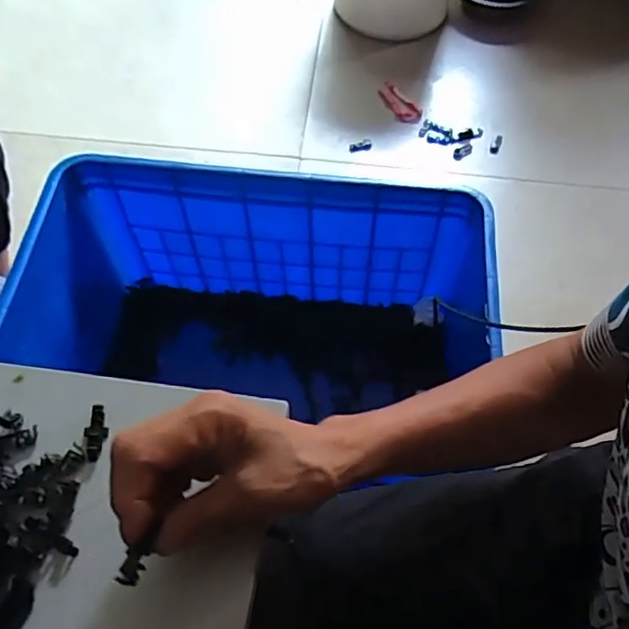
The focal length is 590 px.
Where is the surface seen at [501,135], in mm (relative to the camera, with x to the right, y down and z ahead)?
(422, -399, 1319)

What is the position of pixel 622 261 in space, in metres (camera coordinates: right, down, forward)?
(0.614, -0.104, 1.132)

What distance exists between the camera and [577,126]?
4.352 feet

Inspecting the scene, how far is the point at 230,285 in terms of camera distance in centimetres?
106.0

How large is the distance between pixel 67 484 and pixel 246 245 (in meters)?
0.642

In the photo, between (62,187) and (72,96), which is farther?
(72,96)

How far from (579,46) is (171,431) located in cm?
160.9

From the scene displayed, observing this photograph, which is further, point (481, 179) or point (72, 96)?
point (72, 96)

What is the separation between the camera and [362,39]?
1525 millimetres

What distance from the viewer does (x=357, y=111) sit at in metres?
1.447

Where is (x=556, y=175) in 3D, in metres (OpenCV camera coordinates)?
(0.528, -0.299, 1.261)

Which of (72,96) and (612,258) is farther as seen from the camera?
(72,96)

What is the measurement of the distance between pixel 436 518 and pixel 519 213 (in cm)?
97.3

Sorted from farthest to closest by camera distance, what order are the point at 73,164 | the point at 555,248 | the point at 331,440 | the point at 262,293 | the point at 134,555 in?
1. the point at 555,248
2. the point at 262,293
3. the point at 73,164
4. the point at 331,440
5. the point at 134,555

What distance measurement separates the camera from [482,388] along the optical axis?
1.230 feet

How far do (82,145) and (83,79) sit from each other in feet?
0.601

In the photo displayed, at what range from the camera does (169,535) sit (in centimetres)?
29.0

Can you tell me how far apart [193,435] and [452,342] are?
770 mm

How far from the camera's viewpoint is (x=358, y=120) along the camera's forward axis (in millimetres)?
1445

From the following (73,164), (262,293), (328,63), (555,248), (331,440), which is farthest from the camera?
(328,63)

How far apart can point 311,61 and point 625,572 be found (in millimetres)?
1487

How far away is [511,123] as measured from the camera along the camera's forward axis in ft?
4.405

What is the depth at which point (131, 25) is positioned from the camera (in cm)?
143.8
